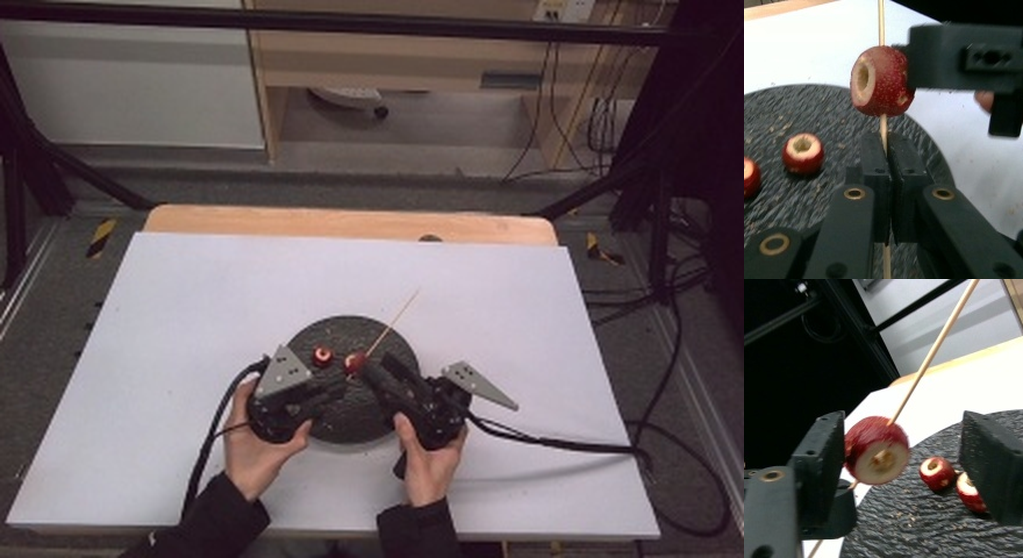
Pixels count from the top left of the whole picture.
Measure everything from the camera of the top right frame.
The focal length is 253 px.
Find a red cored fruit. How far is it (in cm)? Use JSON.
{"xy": [881, 82], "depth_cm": 8.4}
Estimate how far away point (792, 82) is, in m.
0.286
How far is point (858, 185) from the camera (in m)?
0.074
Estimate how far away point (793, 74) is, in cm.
29.7
